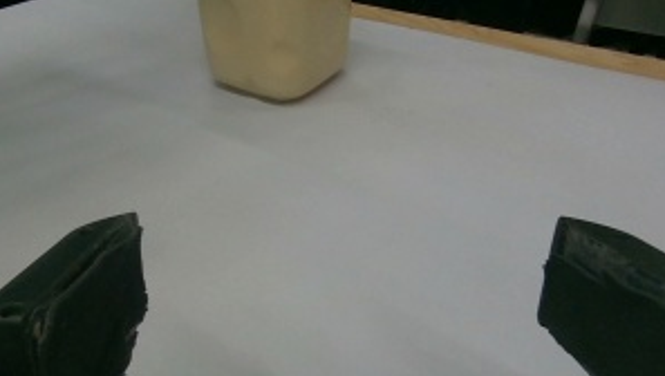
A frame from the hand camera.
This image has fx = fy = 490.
Say the depth of the cup at 272,14. [mm] Return JSON.
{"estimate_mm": 289}
Depth to the surface at 54,294, please. [mm] Return JSON.
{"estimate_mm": 61}
Is the camera more than 400 mm away from the surface at 247,368? Return JSON.
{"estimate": false}
